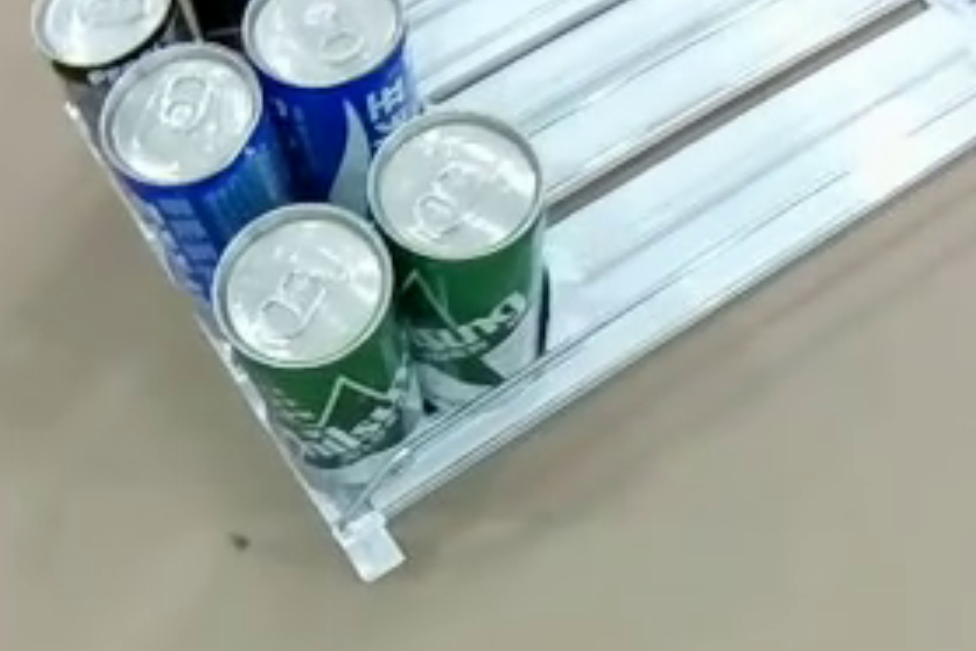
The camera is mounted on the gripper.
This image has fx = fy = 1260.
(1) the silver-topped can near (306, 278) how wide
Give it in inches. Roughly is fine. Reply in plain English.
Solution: The silver-topped can near (306, 278) measures 2 in across.
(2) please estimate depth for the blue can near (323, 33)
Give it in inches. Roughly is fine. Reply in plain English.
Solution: The range from the camera to the blue can near (323, 33) is 15 in.
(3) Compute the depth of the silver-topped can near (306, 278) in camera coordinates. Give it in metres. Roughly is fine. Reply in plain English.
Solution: The camera sees the silver-topped can near (306, 278) at a depth of 0.36 m.
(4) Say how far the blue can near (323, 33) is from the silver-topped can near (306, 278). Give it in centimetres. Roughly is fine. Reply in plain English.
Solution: As the crow flies, the blue can near (323, 33) to the silver-topped can near (306, 278) is 9 cm.
